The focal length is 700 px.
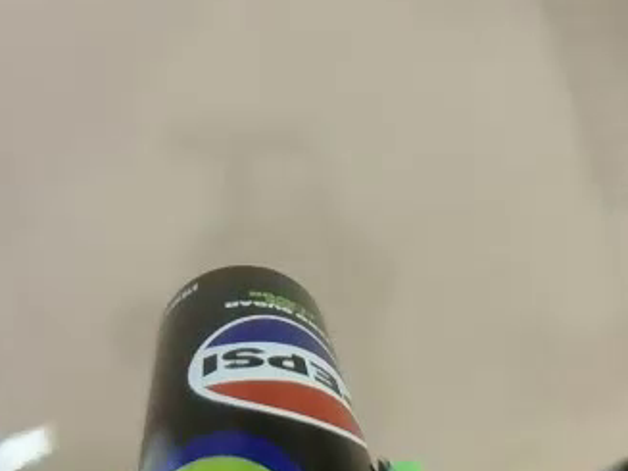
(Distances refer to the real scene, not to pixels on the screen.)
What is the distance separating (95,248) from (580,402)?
333 millimetres

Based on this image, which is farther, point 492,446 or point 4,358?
point 492,446

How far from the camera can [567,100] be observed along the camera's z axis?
43.4cm

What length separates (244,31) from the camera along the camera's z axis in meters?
0.40

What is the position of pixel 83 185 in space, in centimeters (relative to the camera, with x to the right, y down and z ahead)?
(-13.3, -3.0, 39.1)

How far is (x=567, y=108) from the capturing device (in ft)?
1.42

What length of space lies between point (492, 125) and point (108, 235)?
24.4 centimetres

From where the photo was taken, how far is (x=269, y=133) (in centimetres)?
40.6

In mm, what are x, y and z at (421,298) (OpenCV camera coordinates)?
(66, 38, 425)

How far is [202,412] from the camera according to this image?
0.437 feet

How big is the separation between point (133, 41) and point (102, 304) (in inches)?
6.18

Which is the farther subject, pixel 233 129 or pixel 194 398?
pixel 233 129

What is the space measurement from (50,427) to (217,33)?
0.850 feet

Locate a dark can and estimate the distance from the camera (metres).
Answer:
(260,450), 0.119 metres

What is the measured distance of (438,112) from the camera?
1.381 feet

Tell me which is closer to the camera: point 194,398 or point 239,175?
point 194,398

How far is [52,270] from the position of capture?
0.39 meters

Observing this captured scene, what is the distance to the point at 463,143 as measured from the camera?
0.42 metres
